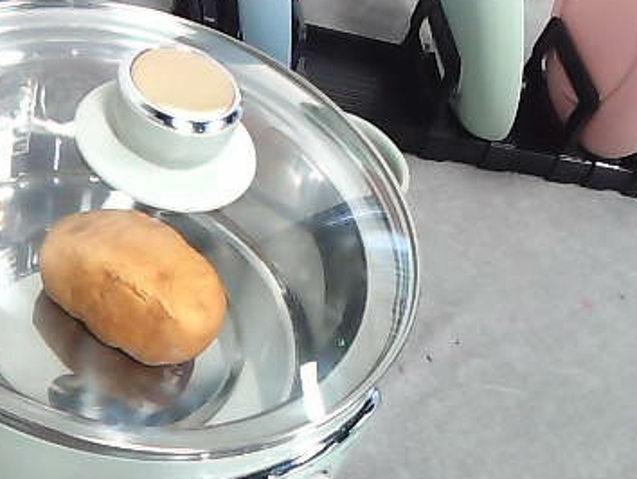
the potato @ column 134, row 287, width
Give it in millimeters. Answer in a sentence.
The estimated width of the potato @ column 134, row 287 is 63 mm.

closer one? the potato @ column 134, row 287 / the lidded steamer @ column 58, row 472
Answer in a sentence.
Between the potato @ column 134, row 287 and the lidded steamer @ column 58, row 472, the one closer to the camera is the lidded steamer.

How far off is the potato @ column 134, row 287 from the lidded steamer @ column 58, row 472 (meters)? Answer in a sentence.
The vector from the lidded steamer @ column 58, row 472 to the potato @ column 134, row 287 has a length of 0.107 m.

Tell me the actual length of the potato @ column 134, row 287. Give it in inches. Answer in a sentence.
Taking its longest dimension, the potato @ column 134, row 287 measures about 3.6 in.

